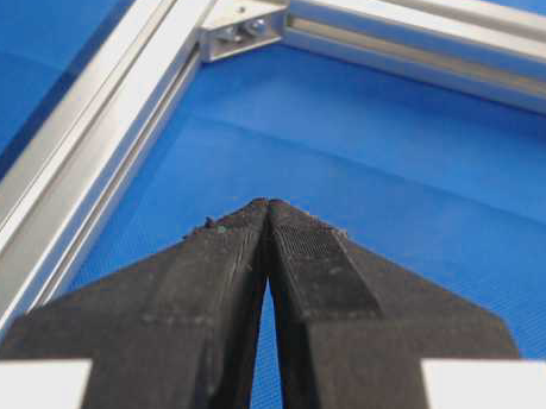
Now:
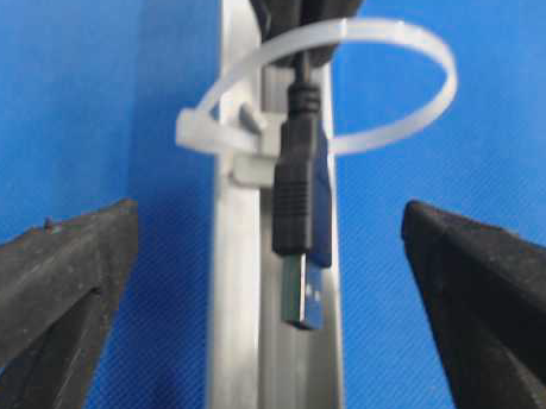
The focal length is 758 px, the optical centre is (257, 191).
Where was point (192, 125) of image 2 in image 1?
out of view
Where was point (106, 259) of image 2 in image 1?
on the gripper
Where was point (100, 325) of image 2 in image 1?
on the gripper
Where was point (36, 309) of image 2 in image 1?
on the gripper
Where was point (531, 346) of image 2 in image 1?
on the gripper
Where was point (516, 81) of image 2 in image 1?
out of view
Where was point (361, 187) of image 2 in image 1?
out of view
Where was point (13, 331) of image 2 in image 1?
on the gripper
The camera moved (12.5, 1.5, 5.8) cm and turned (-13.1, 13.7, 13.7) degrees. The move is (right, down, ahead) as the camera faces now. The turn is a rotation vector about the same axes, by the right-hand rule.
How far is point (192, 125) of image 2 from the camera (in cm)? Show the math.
Match in image 1: out of view, so can't triangulate
Depth by eye ~ 17.7 cm
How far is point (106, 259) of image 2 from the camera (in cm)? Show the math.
Match in image 1: it moves with the camera, so can't triangulate
Depth by eye ~ 13.4 cm
